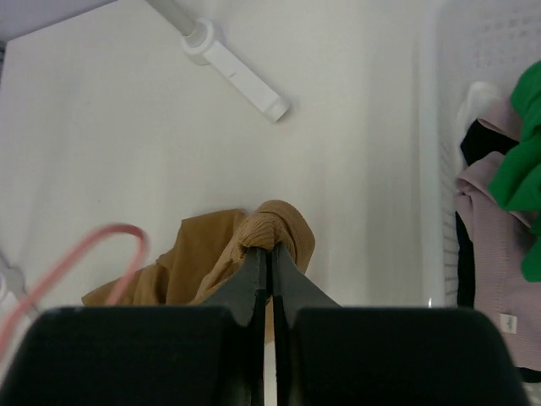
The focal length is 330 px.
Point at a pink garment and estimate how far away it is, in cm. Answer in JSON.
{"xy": [500, 236], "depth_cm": 23.9}
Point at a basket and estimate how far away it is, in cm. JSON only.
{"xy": [474, 40], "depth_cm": 30.7}
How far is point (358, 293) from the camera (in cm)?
34.9
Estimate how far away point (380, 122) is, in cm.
37.0
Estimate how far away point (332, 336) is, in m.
0.033
